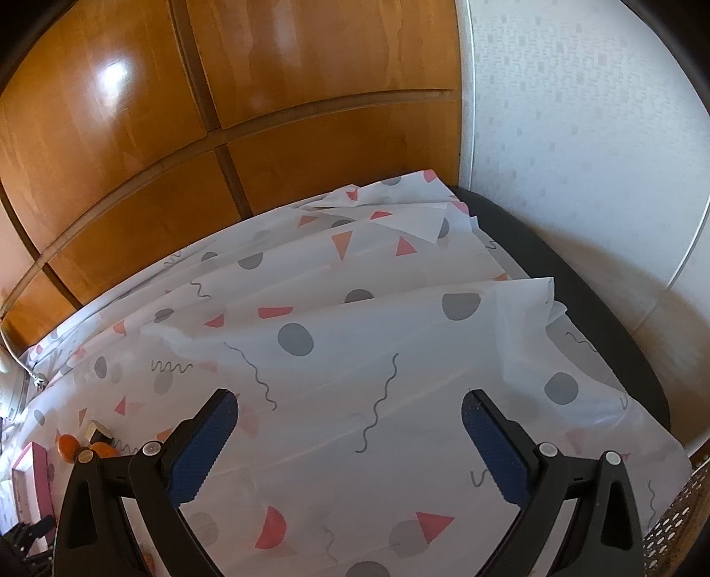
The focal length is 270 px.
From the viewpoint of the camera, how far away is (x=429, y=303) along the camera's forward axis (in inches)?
7.89

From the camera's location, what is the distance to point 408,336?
0.21 meters

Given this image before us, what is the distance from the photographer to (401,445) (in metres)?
0.18

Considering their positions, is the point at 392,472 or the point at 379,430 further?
the point at 379,430

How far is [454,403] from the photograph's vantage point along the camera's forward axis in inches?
7.72

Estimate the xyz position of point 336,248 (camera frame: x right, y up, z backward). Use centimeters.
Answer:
(-1.5, 6.8, -30.2)

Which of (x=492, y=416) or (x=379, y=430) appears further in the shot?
(x=379, y=430)

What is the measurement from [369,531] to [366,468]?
0.05 metres

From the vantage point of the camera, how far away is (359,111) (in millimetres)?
318

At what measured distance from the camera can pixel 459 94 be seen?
331 millimetres

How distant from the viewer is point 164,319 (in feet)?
0.90

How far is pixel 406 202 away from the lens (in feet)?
1.07

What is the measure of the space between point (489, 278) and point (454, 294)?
11.2 centimetres

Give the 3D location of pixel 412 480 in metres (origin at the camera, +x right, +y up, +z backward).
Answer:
(0.046, -0.124, -0.166)

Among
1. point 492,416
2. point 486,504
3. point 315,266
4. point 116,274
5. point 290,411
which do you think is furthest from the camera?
point 116,274

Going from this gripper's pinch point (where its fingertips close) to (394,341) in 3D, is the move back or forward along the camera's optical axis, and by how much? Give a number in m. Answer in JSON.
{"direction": "forward", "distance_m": 0.083}

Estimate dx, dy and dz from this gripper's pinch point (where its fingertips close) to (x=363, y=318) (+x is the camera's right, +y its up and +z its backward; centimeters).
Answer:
(1.0, 2.9, -8.4)

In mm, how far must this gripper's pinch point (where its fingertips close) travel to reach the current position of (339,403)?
91

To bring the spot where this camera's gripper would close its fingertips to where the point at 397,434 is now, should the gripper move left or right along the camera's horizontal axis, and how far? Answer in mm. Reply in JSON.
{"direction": "right", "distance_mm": 35}

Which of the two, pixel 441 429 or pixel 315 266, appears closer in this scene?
pixel 441 429

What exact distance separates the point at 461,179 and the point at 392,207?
9.62 inches

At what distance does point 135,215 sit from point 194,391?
0.28 meters

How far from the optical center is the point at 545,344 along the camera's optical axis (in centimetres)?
21.2

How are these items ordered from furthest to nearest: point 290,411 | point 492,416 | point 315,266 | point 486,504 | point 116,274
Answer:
point 116,274 → point 315,266 → point 290,411 → point 486,504 → point 492,416

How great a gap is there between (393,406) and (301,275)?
0.17m

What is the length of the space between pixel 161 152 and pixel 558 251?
571 mm

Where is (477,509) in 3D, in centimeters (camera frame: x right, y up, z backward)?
(9.3, -14.5, -14.2)
